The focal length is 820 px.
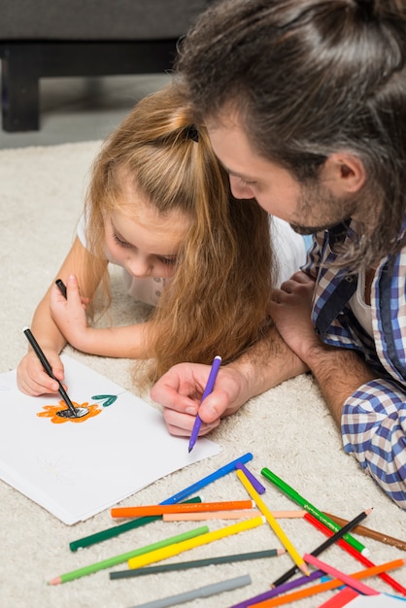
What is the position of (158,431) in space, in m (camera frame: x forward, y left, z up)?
(1.05, 0.06, -0.16)

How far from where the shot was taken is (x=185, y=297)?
1.15 meters

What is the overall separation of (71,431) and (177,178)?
36cm

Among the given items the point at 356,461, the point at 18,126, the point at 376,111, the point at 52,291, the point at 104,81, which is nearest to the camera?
the point at 376,111

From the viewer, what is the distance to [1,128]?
2.38m

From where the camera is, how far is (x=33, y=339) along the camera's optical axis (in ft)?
3.71

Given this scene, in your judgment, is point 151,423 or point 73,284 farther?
point 73,284

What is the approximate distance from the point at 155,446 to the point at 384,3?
0.57 metres

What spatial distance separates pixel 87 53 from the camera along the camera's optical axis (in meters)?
2.35

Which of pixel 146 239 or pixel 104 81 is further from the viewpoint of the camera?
pixel 104 81

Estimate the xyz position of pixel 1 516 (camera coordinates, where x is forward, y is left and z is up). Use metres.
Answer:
(0.91, 0.22, -0.24)

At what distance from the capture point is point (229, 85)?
81 centimetres

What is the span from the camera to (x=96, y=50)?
2361 mm

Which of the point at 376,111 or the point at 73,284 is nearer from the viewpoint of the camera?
the point at 376,111

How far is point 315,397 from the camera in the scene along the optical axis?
1200mm

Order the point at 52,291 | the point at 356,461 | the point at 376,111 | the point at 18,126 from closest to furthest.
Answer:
the point at 376,111 < the point at 356,461 < the point at 52,291 < the point at 18,126

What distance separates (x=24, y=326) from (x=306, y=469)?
0.53 meters

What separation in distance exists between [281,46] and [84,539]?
0.54 m

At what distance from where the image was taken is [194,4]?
7.69 ft

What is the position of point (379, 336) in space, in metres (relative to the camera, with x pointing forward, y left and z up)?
(1.03, -0.22, -0.04)

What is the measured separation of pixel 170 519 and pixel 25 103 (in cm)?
172

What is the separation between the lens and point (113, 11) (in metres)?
2.24

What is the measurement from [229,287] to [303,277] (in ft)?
0.69
